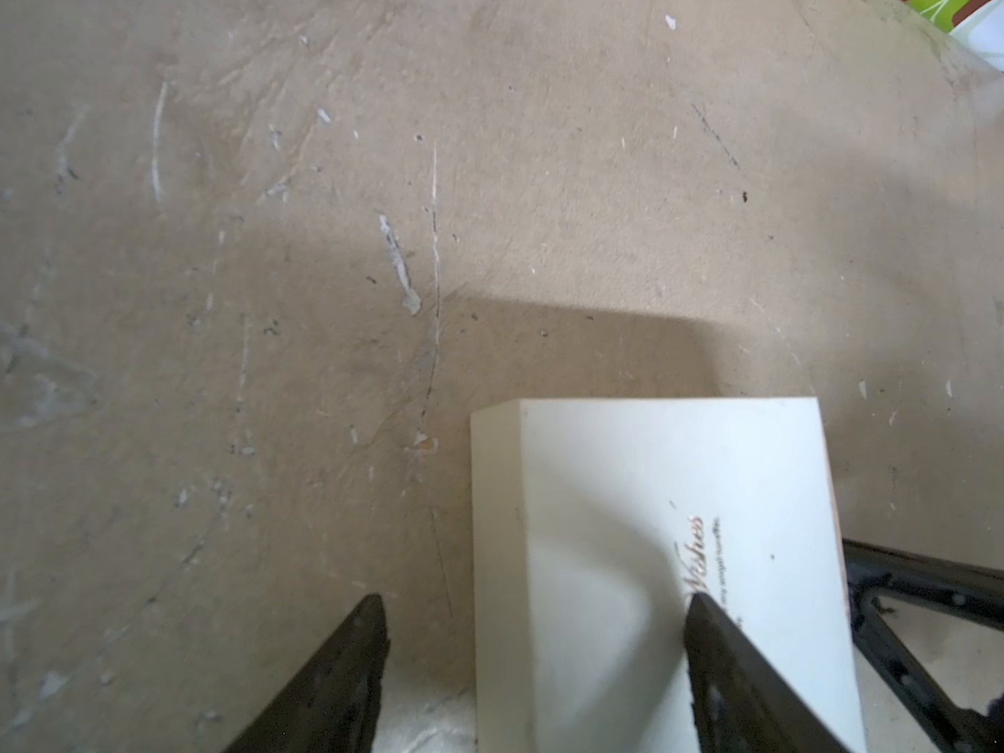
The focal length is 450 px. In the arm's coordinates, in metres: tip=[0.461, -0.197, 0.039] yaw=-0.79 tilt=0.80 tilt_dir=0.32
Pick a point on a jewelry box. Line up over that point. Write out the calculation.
Jewelry box: pixel (598, 497)
Going straight down, the gripper lands at: (541, 623)
Offset right in the picture ≈ 0.007 m
Offset up in the picture ≈ 0.024 m
Picture right, in the arm's axes = (cos(yaw), sin(yaw)) = (cos(-0.79), sin(-0.79)) = (0.704, -0.710)
Picture up, in the arm's axes = (-sin(yaw), cos(yaw)) = (0.710, 0.704)
Move = offset right * picture right + offset up * picture up = 0.007 * (0.704, -0.710) + 0.024 * (0.710, 0.704) = (0.022, 0.012) m
Target = tip + move = (0.461, -0.197) + (0.022, 0.012) = (0.483, -0.185) m
Distance to move = sqrt(0.022^2 + 0.012^2) = 0.025 m
Already lined up (within 0.02 m)? 0.025 >= 0.02, so no
